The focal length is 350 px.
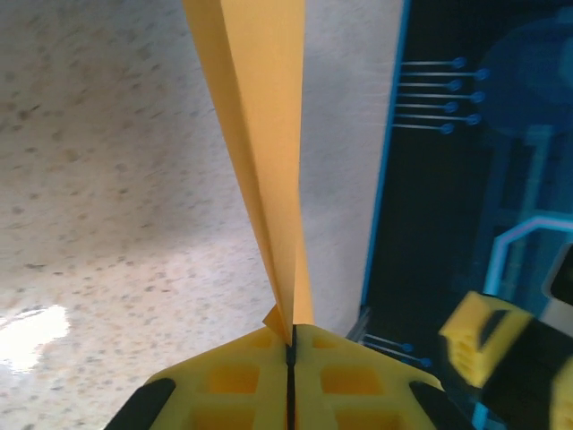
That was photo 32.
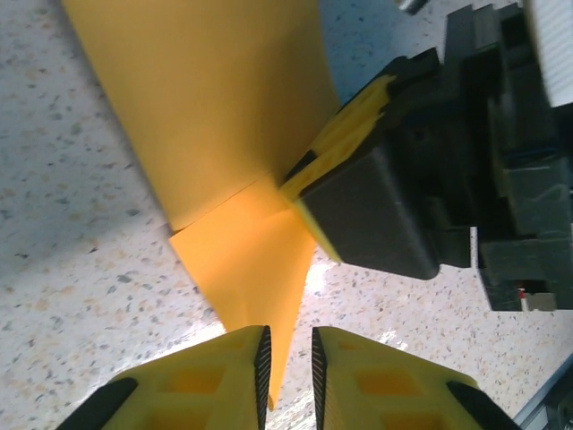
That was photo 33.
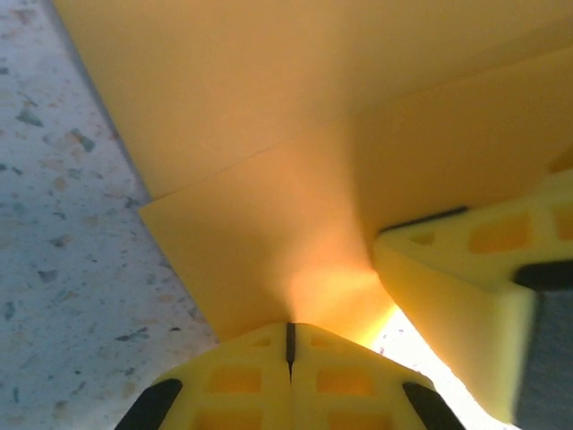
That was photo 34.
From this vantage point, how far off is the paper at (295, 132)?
81 mm.
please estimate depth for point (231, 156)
77 mm.
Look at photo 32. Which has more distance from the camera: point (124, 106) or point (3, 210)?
Point (124, 106).
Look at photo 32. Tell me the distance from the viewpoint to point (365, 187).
535 mm.
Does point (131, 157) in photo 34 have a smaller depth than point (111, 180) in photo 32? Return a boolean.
True
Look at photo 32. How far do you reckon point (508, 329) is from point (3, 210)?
255 mm.
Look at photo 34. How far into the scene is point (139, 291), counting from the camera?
77 mm.
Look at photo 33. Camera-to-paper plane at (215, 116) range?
146 mm.
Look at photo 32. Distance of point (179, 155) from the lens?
184 mm.
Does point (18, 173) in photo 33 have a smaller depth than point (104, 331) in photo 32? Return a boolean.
True
